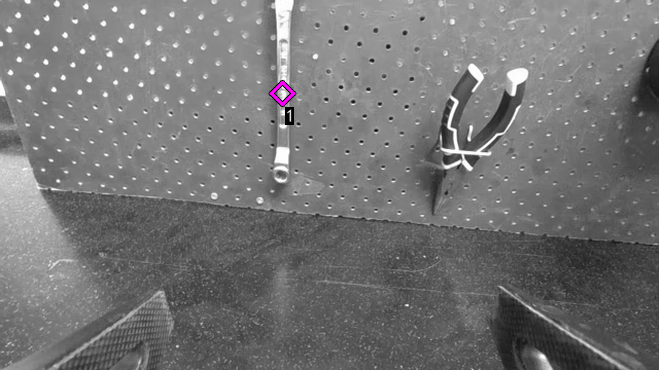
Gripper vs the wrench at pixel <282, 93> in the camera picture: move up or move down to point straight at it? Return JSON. {"result": "up"}
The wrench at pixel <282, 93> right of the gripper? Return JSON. {"result": false}
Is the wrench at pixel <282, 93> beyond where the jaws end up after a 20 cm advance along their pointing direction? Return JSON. {"result": true}
